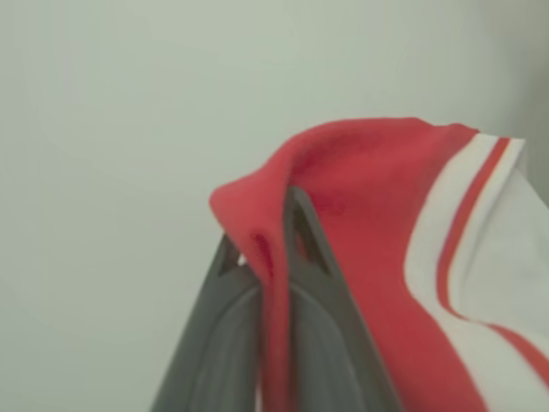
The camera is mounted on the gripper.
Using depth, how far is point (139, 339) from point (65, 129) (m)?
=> 0.248m
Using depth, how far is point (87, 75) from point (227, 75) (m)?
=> 0.182m
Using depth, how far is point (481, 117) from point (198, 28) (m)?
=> 0.547m
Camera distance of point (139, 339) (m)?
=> 0.582m
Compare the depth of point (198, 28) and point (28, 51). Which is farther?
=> point (198, 28)
